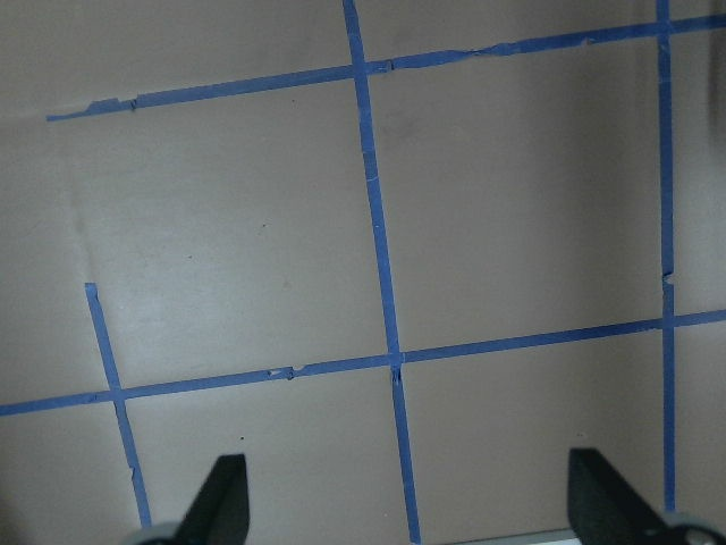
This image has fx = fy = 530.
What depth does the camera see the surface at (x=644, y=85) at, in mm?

415 mm

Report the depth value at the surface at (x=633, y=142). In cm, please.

42.4 cm

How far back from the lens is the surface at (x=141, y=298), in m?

0.446 m

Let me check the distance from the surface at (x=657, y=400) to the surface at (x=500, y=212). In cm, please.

22.4 cm

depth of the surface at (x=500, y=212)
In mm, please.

435 mm

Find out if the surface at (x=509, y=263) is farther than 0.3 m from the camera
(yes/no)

yes

